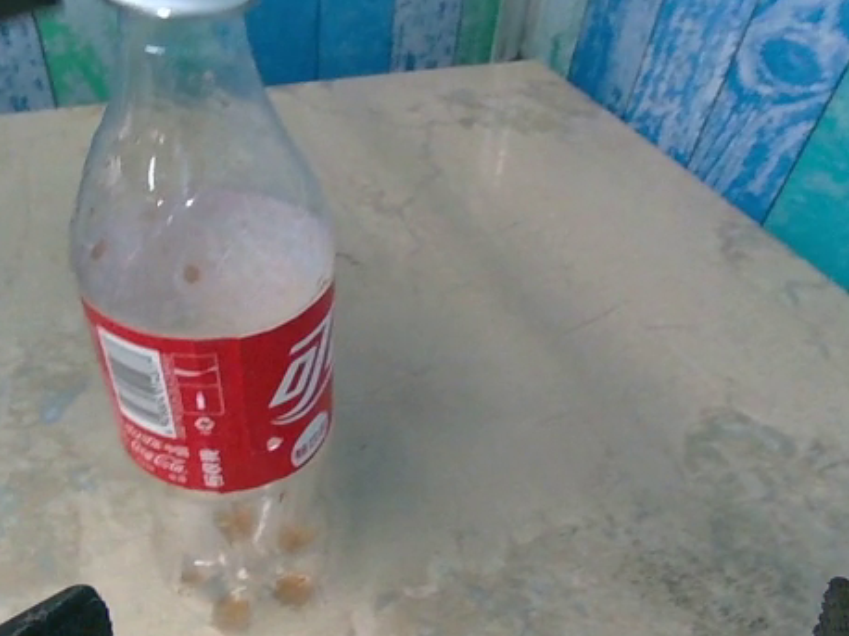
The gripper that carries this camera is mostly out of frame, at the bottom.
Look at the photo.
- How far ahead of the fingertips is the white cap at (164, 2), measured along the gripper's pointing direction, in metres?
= 0.089
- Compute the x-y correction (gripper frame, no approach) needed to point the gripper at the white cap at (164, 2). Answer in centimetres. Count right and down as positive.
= -6.0, -7.2
